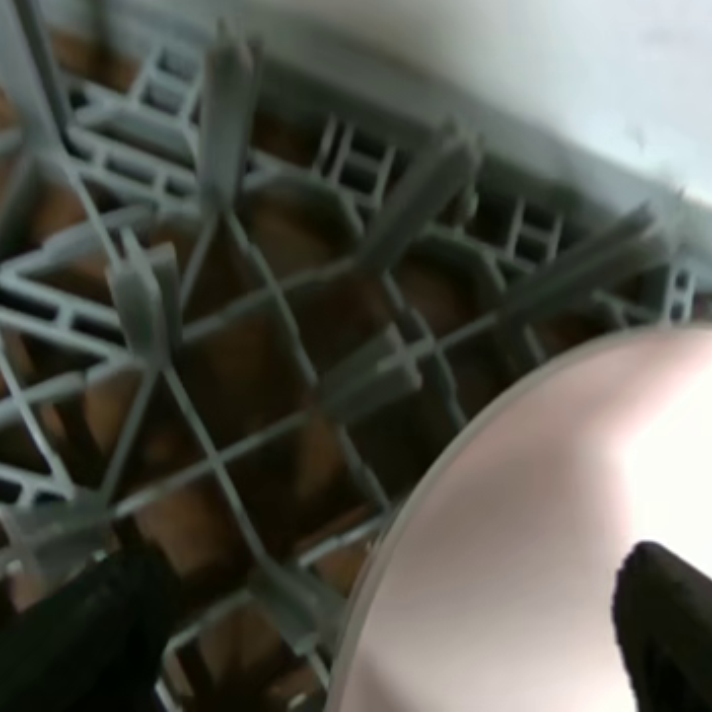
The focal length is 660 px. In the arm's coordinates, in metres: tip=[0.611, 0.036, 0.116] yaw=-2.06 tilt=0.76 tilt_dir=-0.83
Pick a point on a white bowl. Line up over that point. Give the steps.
White bowl: pixel (702, 449)
Spot straight below the gripper: (268, 548)
Error right in the image ≈ 0.067 m
Error up in the image ≈ 0.022 m
Image right, in the arm's axes = (cos(yaw), sin(yaw)) = (cos(-2.06), sin(-2.06)) = (-0.470, -0.883)
Image up, in the arm's axes = (-sin(yaw), cos(yaw)) = (0.883, -0.470)
Move = error right * image right + error up * image up = 0.067 * (-0.470, -0.883) + 0.022 * (0.883, -0.470) = (-0.012, -0.070) m
Target = tip + move = (0.611, 0.036) + (-0.012, -0.070) = (0.599, -0.034) m
Distance to move = sqrt((-0.012)^2 + (-0.070)^2) = 0.071 m
Already lined up (within 0.02 m)? 0.071 >= 0.02, so no
